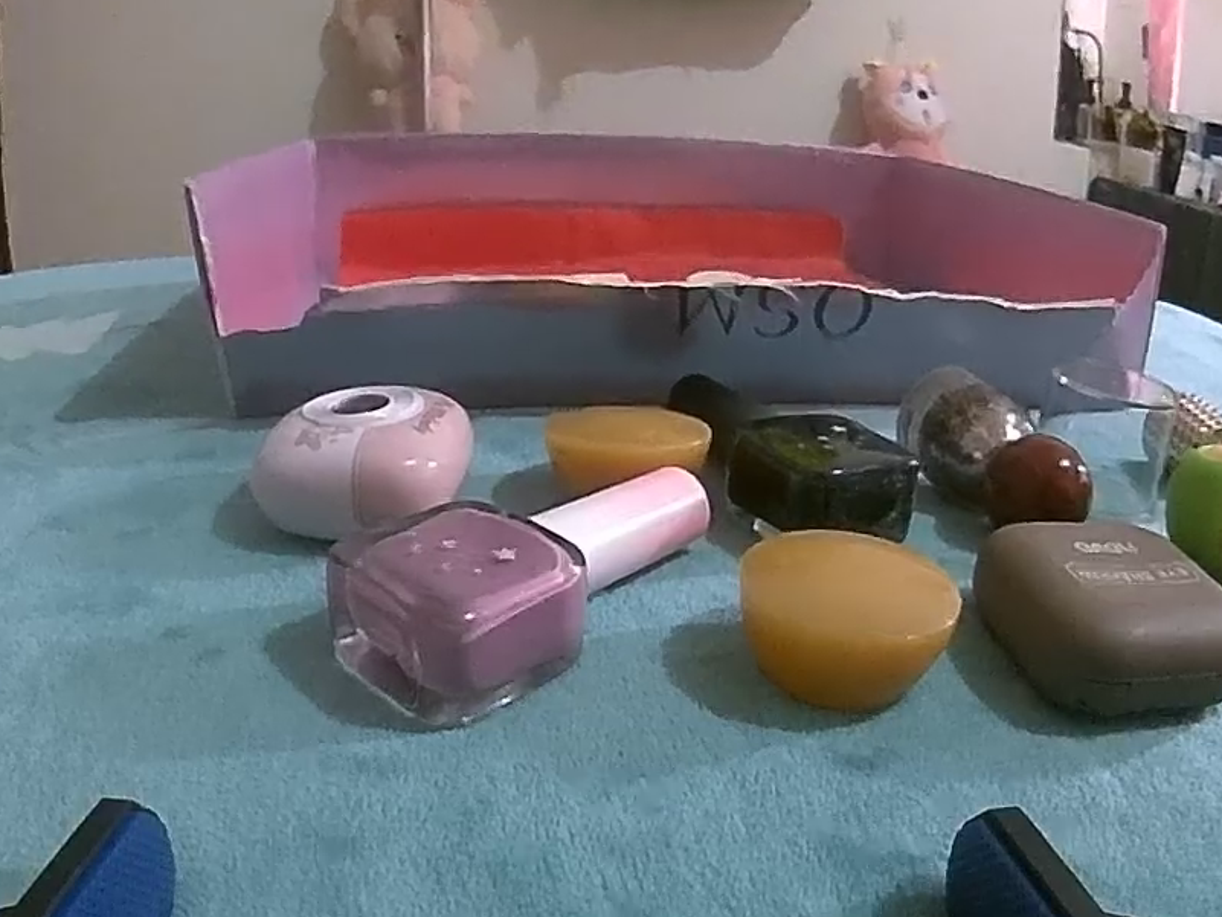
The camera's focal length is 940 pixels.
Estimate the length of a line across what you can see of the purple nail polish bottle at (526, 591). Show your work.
Actual size ≈ 2.9 cm
Edges: (498, 510), (555, 674)
Apparent size = √((555 - 498)² + (674 - 510)²) = 174 px
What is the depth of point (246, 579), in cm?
17.8
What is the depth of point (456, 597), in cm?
13.9
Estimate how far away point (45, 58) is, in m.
1.163
